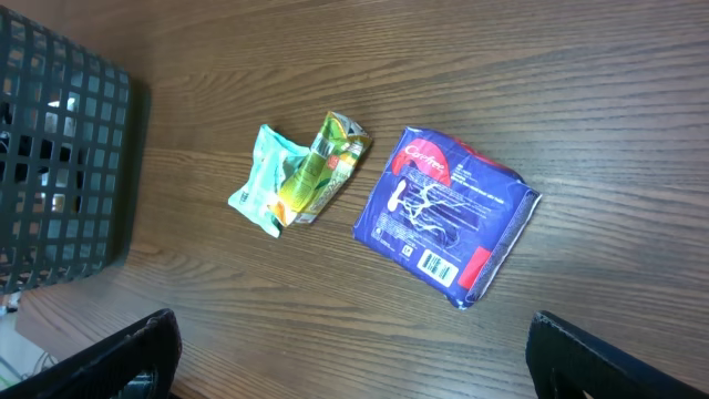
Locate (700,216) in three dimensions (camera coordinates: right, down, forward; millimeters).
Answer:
(270, 15, 275)

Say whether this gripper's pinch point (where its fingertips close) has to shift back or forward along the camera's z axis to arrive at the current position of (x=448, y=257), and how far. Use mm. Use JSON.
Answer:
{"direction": "forward", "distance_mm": 212}

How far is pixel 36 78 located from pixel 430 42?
50.4cm

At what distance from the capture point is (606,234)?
11.90 inches

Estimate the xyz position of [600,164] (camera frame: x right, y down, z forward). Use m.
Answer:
(0.216, -0.028, 0.308)

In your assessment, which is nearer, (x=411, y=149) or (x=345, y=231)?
(x=411, y=149)

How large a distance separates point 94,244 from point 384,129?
486 mm

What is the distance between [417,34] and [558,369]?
389mm

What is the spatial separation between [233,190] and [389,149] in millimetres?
241

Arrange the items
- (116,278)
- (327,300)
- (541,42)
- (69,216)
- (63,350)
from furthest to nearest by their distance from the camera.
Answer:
(63,350)
(116,278)
(69,216)
(327,300)
(541,42)

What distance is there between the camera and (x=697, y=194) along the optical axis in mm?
278

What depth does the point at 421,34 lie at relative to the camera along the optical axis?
39.7cm

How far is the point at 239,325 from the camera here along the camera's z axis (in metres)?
0.48

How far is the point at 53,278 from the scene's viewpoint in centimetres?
51.2

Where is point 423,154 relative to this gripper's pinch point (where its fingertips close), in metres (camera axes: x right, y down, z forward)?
(0.066, -0.074, 0.231)

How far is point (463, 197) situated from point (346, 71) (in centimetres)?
22.8

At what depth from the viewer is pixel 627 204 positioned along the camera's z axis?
0.975 ft

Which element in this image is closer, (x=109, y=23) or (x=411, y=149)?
(x=411, y=149)

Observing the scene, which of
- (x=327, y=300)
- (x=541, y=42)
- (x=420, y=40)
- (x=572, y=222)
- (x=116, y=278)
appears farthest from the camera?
(x=116, y=278)

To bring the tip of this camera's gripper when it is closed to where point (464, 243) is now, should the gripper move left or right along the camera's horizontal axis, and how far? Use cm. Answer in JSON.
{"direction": "right", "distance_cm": 9.6}

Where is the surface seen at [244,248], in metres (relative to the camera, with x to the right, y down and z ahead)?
(-0.146, 0.070, 0.493)

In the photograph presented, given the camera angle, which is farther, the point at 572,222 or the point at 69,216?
the point at 69,216

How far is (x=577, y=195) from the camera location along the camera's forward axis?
1.032 ft

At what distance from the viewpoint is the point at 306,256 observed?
0.44 meters

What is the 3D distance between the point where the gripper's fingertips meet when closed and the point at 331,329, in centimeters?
34.5

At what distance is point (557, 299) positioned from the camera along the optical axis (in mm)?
314

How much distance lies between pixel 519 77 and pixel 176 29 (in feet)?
1.82
